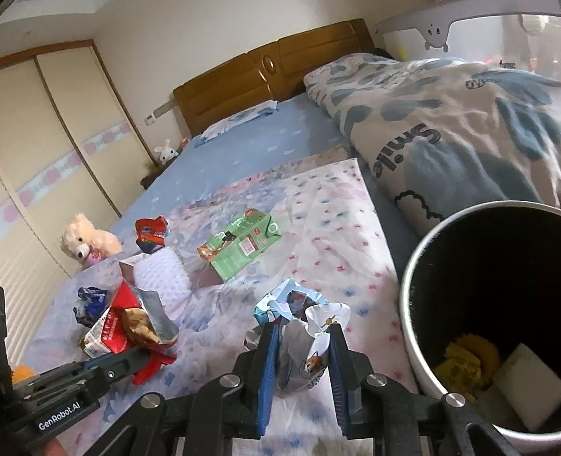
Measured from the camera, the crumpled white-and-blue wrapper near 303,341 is 10.2 cm away.
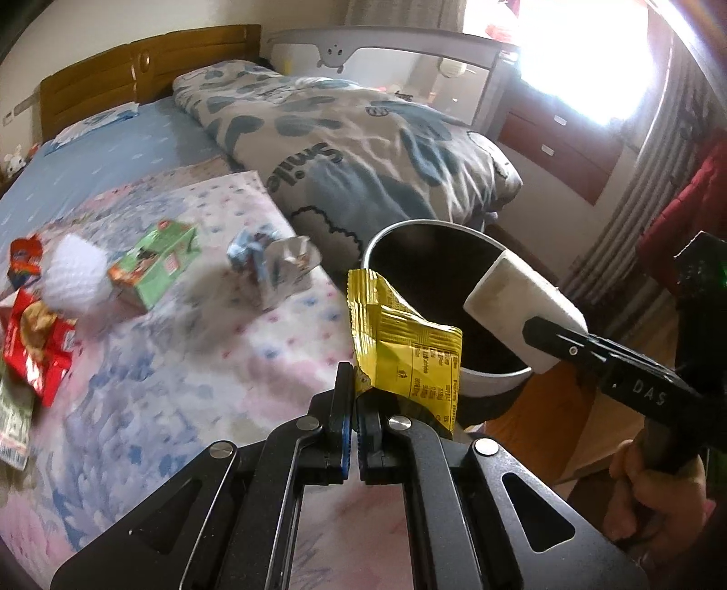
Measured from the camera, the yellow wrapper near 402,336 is 10.3 cm away.
